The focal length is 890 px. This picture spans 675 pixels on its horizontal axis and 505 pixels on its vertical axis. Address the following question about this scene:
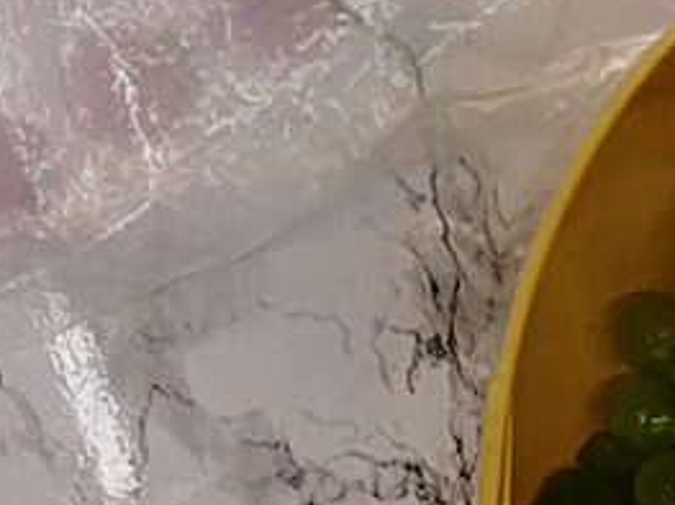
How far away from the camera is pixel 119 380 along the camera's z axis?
206mm

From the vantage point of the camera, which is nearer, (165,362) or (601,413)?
(601,413)

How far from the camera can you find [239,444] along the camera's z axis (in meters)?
0.206

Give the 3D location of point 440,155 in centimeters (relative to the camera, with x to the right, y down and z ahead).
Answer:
(2.3, -2.2, 19.6)

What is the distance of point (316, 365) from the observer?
203 mm

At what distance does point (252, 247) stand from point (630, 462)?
9.4 cm

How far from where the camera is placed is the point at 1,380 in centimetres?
20.8

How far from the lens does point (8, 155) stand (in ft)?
0.664

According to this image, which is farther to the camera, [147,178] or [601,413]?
[147,178]

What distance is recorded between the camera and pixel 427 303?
200 mm

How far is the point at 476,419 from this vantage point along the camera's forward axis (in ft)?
0.664

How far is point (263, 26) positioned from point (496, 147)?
6.0 cm

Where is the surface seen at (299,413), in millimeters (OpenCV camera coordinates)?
(-9, 38, 205)

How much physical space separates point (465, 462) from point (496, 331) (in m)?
0.032

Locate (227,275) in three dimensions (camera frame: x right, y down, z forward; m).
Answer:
(-0.025, 0.005, 0.202)

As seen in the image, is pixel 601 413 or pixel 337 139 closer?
pixel 601 413

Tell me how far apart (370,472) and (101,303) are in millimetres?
74

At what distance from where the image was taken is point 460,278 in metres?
0.199

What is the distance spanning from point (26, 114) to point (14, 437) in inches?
3.11

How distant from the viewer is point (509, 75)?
0.194 metres

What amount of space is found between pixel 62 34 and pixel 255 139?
0.053 meters
